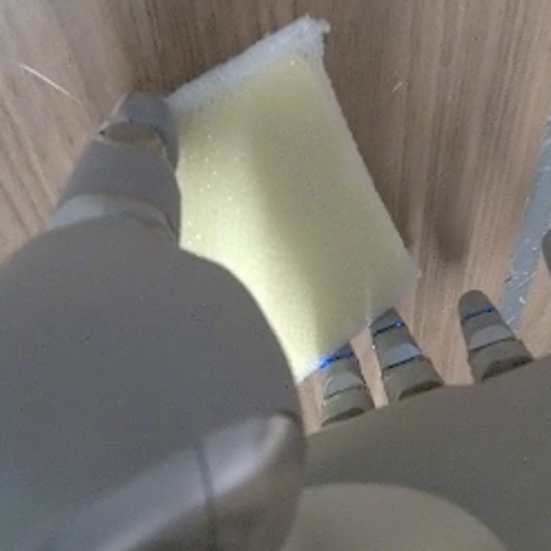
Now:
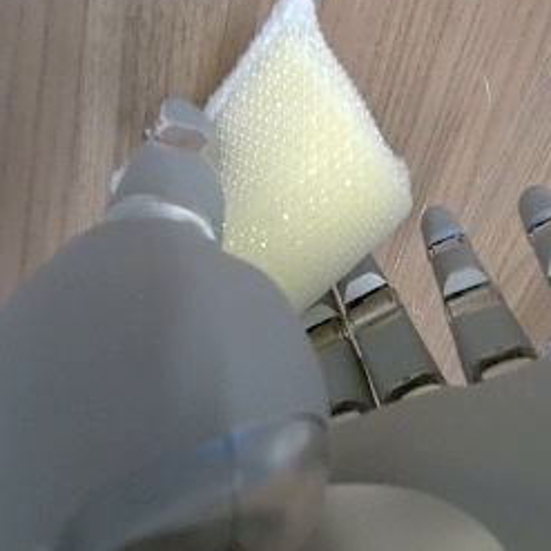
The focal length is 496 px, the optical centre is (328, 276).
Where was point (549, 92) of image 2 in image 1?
[203, 39]
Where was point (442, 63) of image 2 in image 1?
out of view
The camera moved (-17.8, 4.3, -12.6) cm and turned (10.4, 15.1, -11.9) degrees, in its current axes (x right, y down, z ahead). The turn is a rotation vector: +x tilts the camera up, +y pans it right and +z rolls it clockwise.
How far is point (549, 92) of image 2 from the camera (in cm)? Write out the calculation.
Same point in image 1: (203, 39)
Lens distortion: small, but non-square pixels can throw off triangulation
Depth by eye ≈ 26.3 cm
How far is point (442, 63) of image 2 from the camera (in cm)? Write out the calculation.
Same point in image 1: out of view, so can't triangulate
Depth by eye ≈ 22.7 cm
